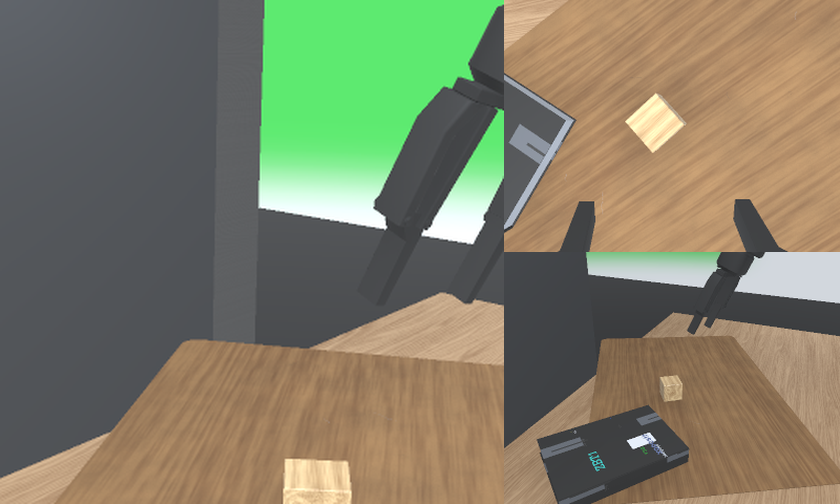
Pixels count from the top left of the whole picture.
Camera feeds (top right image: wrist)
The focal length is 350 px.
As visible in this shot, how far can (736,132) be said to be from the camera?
0.310 meters

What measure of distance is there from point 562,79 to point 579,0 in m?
0.078

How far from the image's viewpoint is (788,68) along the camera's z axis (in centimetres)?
30.4

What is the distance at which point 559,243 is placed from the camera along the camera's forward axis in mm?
330

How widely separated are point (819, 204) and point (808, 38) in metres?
0.141

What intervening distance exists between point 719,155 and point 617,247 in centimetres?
12.6

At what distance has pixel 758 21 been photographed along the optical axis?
0.304m

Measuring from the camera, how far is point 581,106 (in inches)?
12.72

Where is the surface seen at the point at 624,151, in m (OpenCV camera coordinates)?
(-0.044, 0.023, 0.320)

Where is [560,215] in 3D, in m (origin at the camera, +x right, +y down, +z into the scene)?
(-0.106, 0.085, 0.329)

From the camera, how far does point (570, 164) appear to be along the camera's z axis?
0.326 metres

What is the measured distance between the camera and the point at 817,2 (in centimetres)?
29.9

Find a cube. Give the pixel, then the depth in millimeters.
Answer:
(655,122), 282 millimeters

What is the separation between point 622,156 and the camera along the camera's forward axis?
32.1 cm
